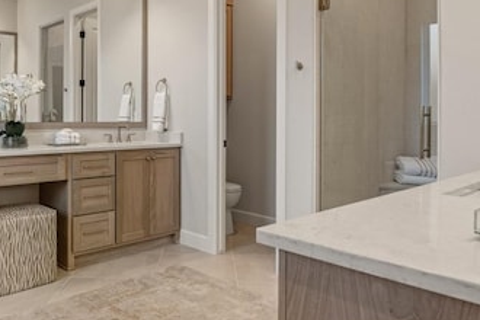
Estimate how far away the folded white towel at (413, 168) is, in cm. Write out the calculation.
Endpoints: (395, 164), (436, 168)
Actual size ≈ 31.6 cm
Apparent size = √((436 − 395)² + (168 − 164)²) = 41 px
Focal length ≈ 450 px
Depth = focal length × actual size / apparent size = 450 × 31.6 / 41 = 346.8 cm
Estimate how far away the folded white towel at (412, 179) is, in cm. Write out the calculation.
Endpoints: (393, 175), (435, 181)
Actual size ≈ 31.8 cm
Apparent size = √((435 − 393)² + (181 − 175)²) = 42 px
Depth = focal length × actual size / apparent size = 450 × 31.8 / 42 = 340.7 cm
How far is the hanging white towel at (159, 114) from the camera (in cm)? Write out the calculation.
Endpoints: (158, 91), (159, 132)
Actual size ≈ 34.3 cm
Apparent size = √((159 − 158)² + (132 − 91)²) = 41 px
Depth = focal length × actual size / apparent size = 450 × 34.3 / 41 = 376.5 cm
